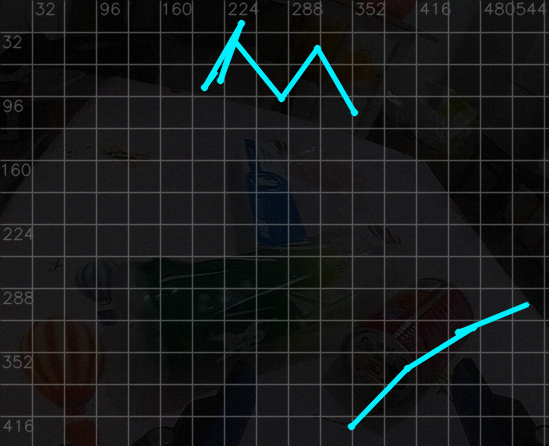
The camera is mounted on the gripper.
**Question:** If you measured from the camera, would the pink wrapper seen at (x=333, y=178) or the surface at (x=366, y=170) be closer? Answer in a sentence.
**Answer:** Weighing the pink wrapper seen at (x=333, y=178) against the surface at (x=366, y=170) for camera distance, the nearer is the pink wrapper seen at (x=333, y=178).

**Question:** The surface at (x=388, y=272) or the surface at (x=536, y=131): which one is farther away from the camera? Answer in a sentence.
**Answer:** Of the surface at (x=388, y=272) and the surface at (x=536, y=131), the one sitting further away is the surface at (x=536, y=131).

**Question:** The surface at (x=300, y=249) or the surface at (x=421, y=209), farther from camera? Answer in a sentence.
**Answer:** In this photo, of the surface at (x=300, y=249) and the surface at (x=421, y=209), the more distant one is the surface at (x=421, y=209).

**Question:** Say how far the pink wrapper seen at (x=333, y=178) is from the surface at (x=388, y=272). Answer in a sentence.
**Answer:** The direct distance between the pink wrapper seen at (x=333, y=178) and the surface at (x=388, y=272) works out to 21.1 centimetres.

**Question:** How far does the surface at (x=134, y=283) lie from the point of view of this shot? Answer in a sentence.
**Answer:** The surface at (x=134, y=283) has a depth from the camera of 16.9 centimetres.

